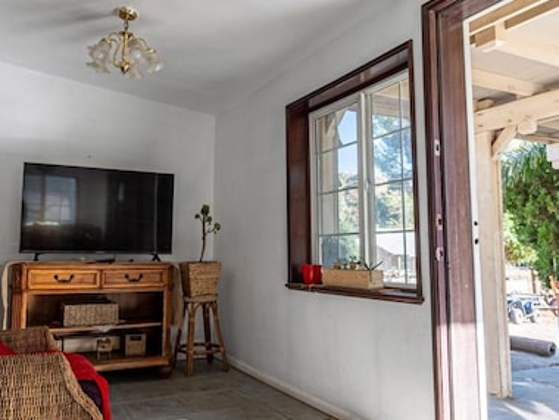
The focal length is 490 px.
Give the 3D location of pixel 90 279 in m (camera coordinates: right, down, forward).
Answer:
(-1.39, 0.51, 3.49)

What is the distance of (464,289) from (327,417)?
117 centimetres

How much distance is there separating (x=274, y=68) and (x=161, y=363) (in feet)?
7.80

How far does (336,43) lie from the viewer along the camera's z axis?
10.3ft

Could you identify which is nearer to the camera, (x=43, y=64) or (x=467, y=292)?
(x=467, y=292)

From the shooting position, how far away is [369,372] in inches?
107

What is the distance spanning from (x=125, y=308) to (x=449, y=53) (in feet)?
10.2

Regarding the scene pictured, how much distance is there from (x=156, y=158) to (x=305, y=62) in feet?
5.73

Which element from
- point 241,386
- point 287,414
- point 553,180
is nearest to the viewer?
point 287,414

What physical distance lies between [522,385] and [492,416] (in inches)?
43.1

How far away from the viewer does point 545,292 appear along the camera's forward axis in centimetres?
760

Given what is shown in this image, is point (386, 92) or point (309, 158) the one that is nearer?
point (386, 92)

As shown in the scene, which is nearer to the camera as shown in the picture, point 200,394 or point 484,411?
point 484,411

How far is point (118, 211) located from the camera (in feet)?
12.6

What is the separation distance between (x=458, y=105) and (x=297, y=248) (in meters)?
1.46

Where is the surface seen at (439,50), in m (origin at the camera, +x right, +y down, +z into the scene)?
(0.75, -0.76, 2.41)

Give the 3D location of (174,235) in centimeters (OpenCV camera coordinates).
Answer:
(-98, 23, 448)

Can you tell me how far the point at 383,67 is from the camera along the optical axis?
2.82 meters

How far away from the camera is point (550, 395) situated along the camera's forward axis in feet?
12.4

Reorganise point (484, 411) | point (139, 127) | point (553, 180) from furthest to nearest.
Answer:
point (553, 180) > point (139, 127) > point (484, 411)

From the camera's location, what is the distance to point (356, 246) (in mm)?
3139

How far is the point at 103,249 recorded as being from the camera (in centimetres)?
376

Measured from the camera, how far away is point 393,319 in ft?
8.45
